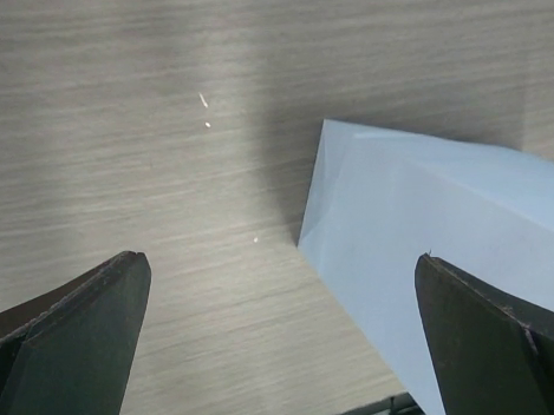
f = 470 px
### distance from camera to the spot at column 273, row 213?
37.9 cm

### From where this photo was taken, how far away is the spot at column 308, row 84?
34.9 cm

### i need the depth for the spot at column 279, row 0
32.2 cm

### Checking: how far is the spot at column 88, row 100 from the spot at column 370, row 71?
20.8 cm

### Distance between the spot at column 13, row 315 and the spot at column 308, row 84 please
29.2 cm

### How far is the spot at column 370, row 71 from where the picture was taken?
36.0 cm

### Range to the spot at column 13, row 315?
9.2 cm

### What's the depth to the spot at column 285, row 35?
33.2 cm

